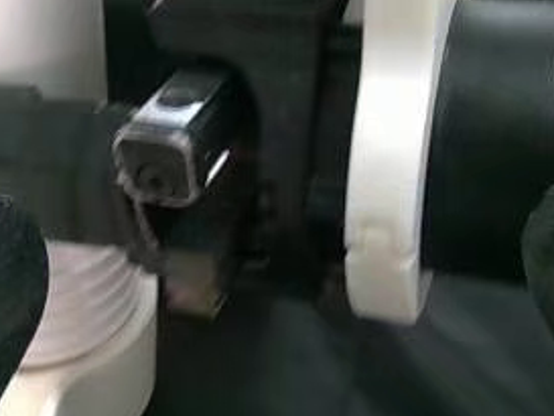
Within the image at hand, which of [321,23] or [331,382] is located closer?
[321,23]

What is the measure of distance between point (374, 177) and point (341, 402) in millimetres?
111

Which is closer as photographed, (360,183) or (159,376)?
(360,183)

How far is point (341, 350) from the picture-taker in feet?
0.743

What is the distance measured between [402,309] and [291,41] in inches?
1.70

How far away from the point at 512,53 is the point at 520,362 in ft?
0.409

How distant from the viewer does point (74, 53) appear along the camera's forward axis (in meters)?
0.147

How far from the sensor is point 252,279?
0.464ft

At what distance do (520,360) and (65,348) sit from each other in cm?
12.1

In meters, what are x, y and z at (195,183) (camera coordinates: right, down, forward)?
(-0.011, -0.003, 0.116)

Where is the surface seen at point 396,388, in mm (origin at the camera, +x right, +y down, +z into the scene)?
(31, 47, 217)

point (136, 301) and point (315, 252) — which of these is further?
point (136, 301)

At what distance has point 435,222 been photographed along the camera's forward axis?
0.421 ft

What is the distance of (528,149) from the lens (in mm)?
120

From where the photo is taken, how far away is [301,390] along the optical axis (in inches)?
8.46

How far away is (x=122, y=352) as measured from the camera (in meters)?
0.187

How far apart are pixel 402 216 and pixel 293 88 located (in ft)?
0.079

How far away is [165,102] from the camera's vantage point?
0.389ft

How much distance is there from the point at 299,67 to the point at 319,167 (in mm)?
16

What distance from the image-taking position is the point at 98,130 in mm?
132

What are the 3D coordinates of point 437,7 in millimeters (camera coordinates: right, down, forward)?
(21, -27, 110)
